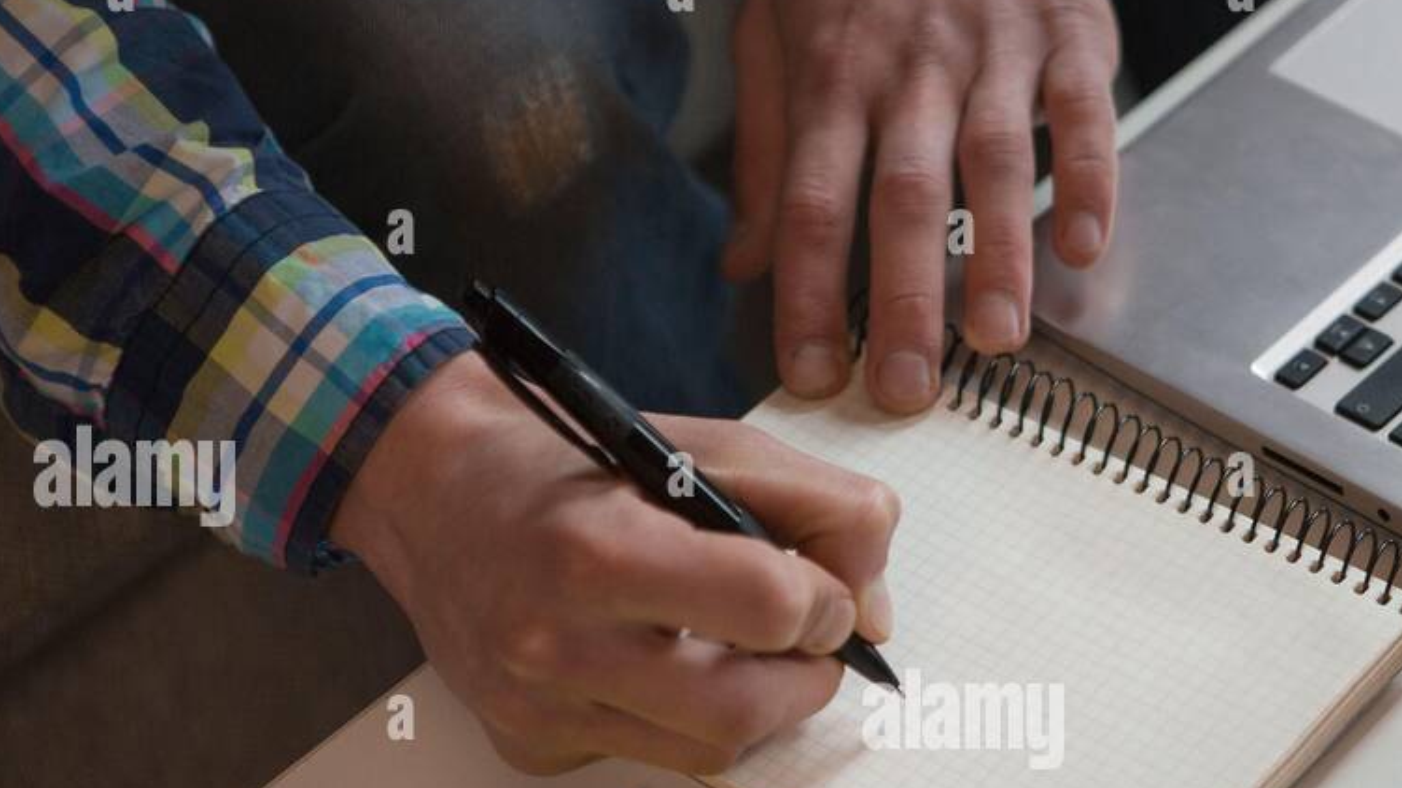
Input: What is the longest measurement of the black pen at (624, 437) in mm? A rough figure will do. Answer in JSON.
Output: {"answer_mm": 129}
